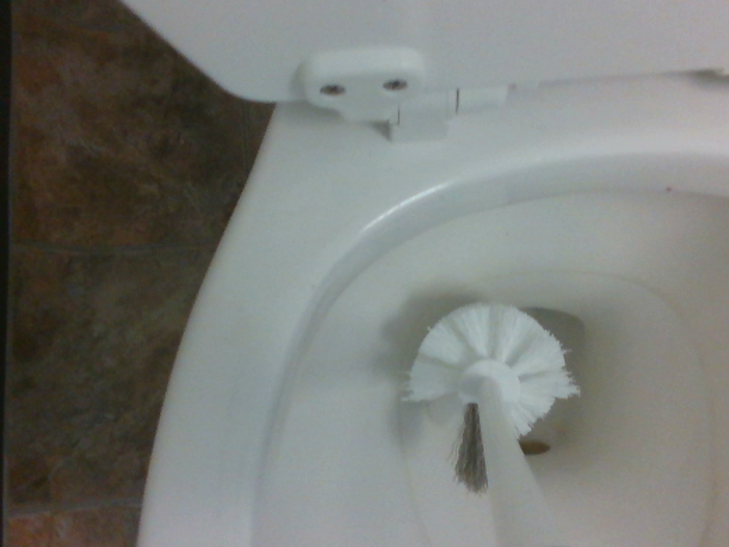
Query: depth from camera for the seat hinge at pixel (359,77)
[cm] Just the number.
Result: 23.4
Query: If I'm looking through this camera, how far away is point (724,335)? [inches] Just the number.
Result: 17.7
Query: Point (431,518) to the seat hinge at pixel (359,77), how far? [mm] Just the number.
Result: 280
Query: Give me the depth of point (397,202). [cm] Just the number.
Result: 29.7
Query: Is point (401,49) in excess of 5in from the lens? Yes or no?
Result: Yes.
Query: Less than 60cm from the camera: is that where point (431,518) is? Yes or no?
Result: Yes.
